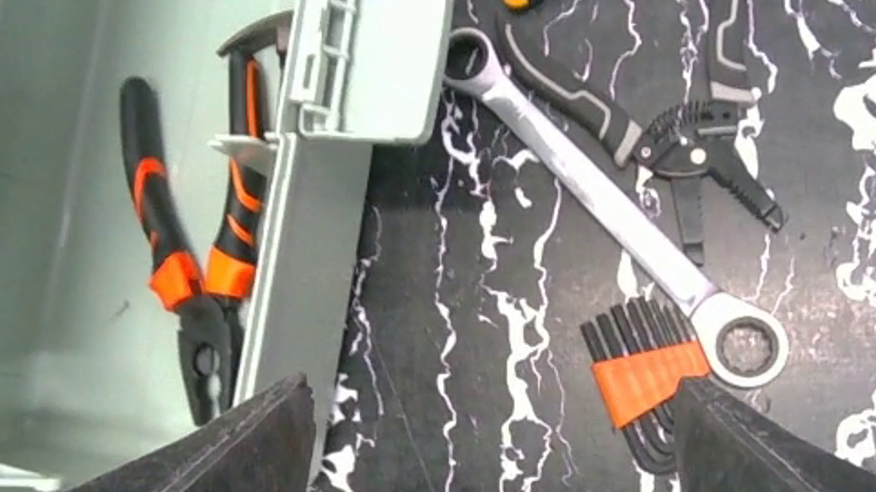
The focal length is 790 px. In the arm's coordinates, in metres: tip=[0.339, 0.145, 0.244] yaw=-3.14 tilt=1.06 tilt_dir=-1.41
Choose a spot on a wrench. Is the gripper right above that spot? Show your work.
Wrench: at (722, 314)
Spot straight below the gripper: (619, 409)
Error right in the image ≈ 0.047 m
Error up in the image ≈ 0.041 m
Image right, in the arm's axes = (cos(yaw), sin(yaw)) = (cos(-3.14), sin(-3.14)) = (-1.000, -0.002)
Image up, in the arm's axes = (-sin(yaw), cos(yaw)) = (0.002, -1.000)
Move = error right * image right + error up * image up = 0.047 * (-1.000, -0.002) + 0.041 * (0.002, -1.000) = (-0.047, -0.041) m
Goal = tip + move = (0.339, 0.145) + (-0.047, -0.041) = (0.292, 0.104) m
Length of the move = sqrt((-0.047)^2 + (-0.041)^2) = 0.062 m
Lined up (within 0.02 m)? 0.062 >= 0.02, so no
